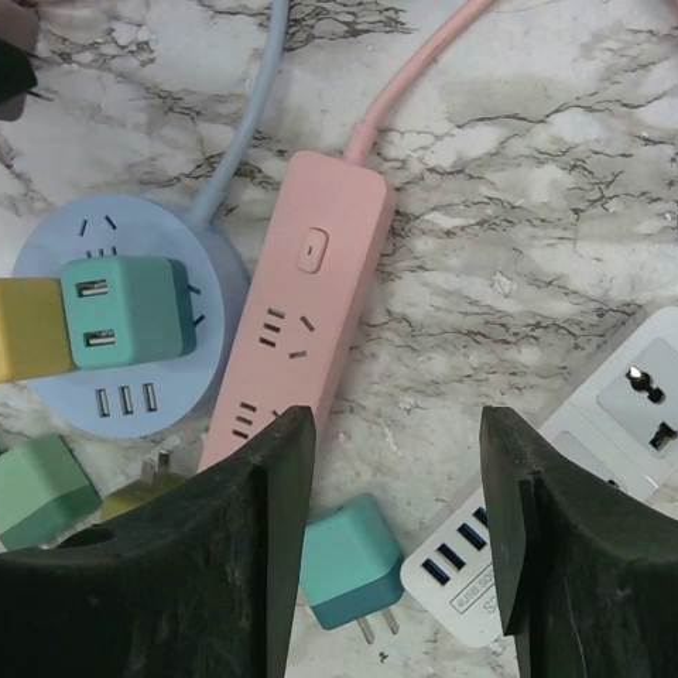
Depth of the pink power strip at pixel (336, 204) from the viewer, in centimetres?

24.7 centimetres

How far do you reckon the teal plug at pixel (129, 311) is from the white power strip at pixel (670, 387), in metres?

0.199 metres

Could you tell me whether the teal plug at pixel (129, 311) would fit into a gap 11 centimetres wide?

yep

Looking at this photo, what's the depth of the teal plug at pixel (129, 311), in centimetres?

21.7 centimetres

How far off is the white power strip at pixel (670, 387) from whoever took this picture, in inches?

9.0 inches

